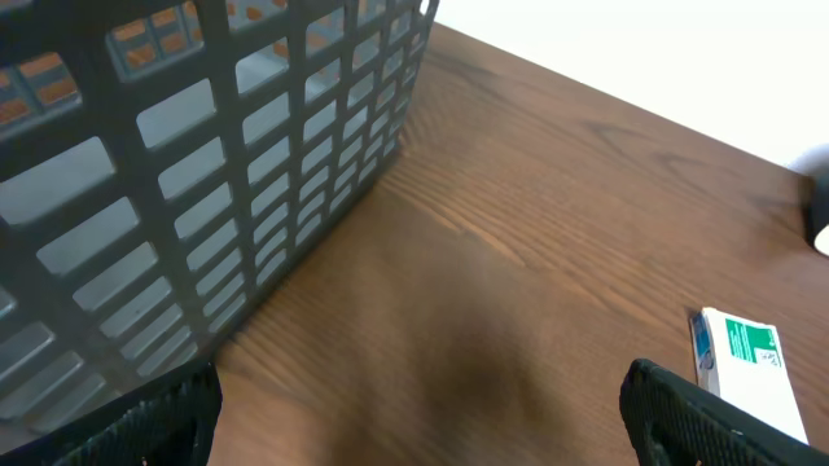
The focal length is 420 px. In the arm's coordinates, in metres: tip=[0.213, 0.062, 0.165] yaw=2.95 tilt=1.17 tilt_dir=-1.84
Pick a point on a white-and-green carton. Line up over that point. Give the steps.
White-and-green carton: pixel (738, 351)
Where the gripper would land: below the picture
Offset right in the picture: about 0.264 m
Offset up in the picture: about 0.096 m
Picture right, in the arm's axes = (cos(yaw), sin(yaw)) = (cos(2.95), sin(2.95)) = (-0.982, 0.190)
Picture up, in the arm's axes = (-sin(yaw), cos(yaw)) = (-0.190, -0.982)
Move = offset right * picture right + offset up * picture up = 0.264 * (-0.982, 0.190) + 0.096 * (-0.190, -0.982) = (-0.277, -0.044) m
New position = tip + move = (0.213, 0.062) + (-0.277, -0.044) = (-0.064, 0.018) m
Length of the move = sqrt((-0.277)^2 + (-0.044)^2) = 0.280 m
Lined up before moving (within 0.02 m)? 0.280 >= 0.02, so no
